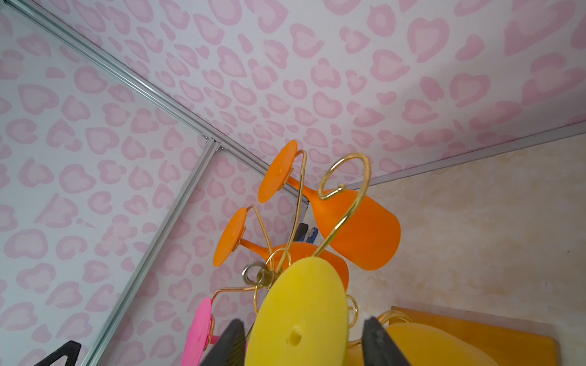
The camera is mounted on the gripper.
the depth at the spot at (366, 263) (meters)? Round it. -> 0.30 m
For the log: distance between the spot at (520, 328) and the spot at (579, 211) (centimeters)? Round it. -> 16 cm
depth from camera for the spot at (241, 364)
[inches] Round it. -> 3 in
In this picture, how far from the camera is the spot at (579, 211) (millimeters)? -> 303 mm
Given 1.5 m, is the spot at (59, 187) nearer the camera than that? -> yes
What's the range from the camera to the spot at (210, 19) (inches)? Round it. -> 20 in
